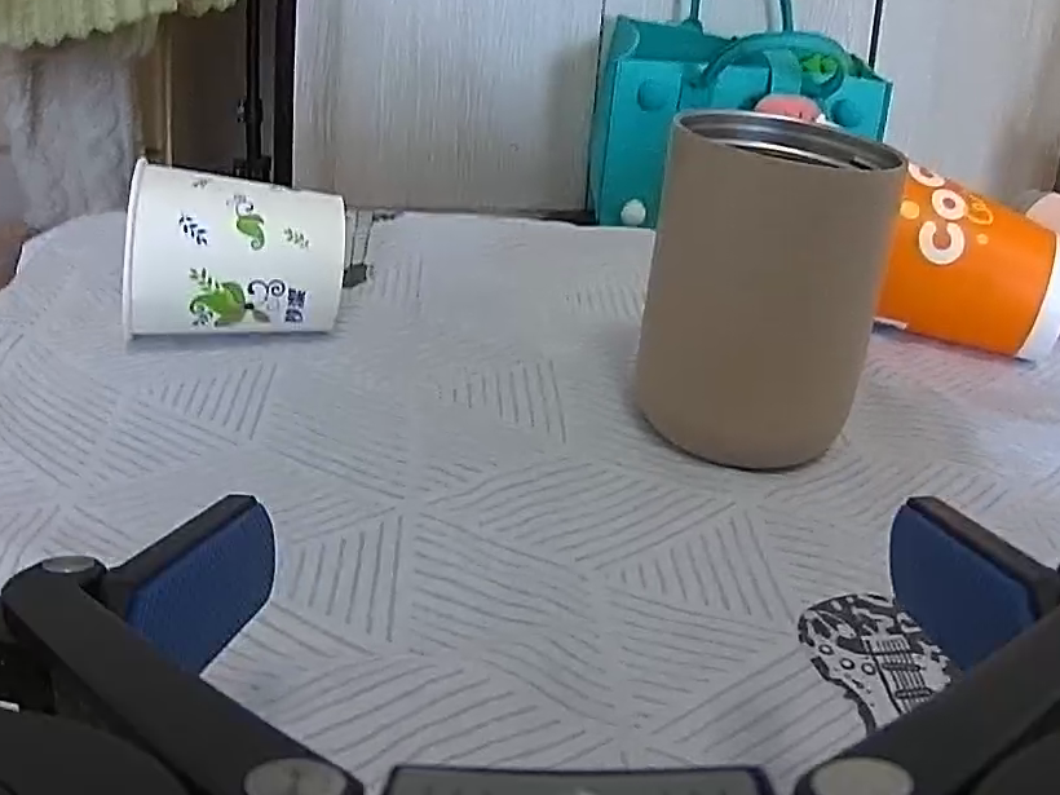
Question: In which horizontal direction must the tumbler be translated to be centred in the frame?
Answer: Left

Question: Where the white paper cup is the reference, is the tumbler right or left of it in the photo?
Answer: Right

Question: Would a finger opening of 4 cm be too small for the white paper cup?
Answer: Yes

